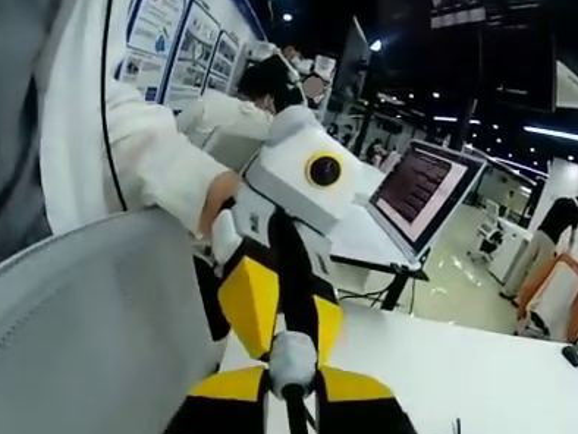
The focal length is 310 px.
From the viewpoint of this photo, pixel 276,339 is 12.7 centimetres away.
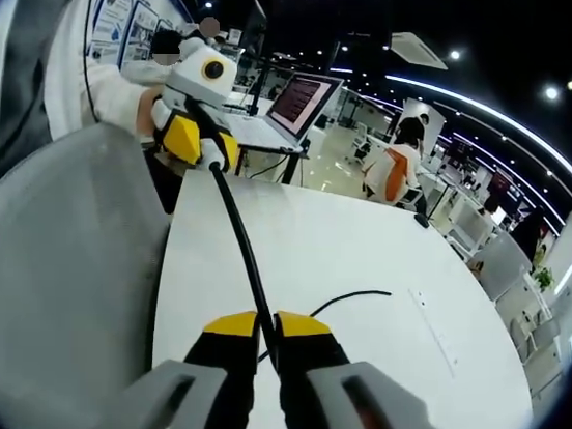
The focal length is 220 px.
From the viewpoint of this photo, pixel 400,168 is 222.0 centimetres away.
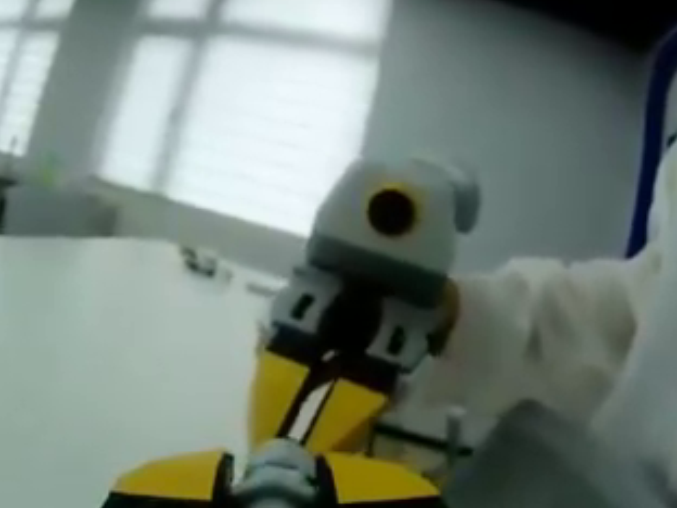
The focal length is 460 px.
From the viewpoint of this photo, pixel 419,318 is 23.4 centimetres away.
